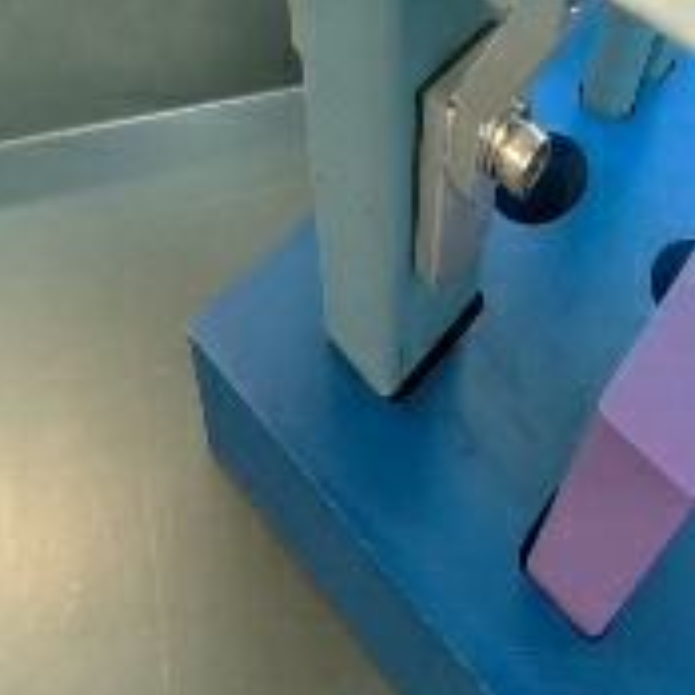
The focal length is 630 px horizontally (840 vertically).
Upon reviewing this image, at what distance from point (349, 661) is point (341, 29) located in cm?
13.5

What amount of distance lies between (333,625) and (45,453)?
4.25 inches

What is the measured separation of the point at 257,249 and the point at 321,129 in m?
0.137

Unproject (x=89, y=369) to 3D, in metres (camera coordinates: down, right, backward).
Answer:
(0.006, -0.095, -0.233)

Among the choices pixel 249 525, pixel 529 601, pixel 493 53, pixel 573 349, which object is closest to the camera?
pixel 493 53

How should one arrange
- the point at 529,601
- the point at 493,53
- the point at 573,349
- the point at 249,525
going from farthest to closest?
the point at 249,525 → the point at 573,349 → the point at 529,601 → the point at 493,53

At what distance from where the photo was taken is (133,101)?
30.1 centimetres

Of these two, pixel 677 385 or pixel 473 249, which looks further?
pixel 473 249

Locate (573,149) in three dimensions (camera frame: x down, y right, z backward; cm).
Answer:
(-5.5, 8.4, -22.6)

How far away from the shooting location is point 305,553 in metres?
0.189

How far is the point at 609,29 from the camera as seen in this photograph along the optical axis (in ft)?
0.715

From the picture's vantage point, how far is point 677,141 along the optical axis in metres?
0.227

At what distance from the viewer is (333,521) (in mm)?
159

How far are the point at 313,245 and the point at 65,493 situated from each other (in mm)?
103

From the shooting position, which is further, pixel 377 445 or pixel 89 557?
pixel 89 557

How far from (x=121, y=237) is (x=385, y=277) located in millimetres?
161

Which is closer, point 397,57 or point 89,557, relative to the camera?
point 397,57

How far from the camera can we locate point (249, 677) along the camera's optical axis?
18.3 cm

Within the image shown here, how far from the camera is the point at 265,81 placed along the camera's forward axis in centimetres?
31.5

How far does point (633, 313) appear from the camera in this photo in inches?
7.32

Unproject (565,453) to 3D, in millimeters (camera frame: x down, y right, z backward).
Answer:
(21, 57, -162)

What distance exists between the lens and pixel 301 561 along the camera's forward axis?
0.195 metres

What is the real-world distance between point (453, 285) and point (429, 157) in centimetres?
4.9
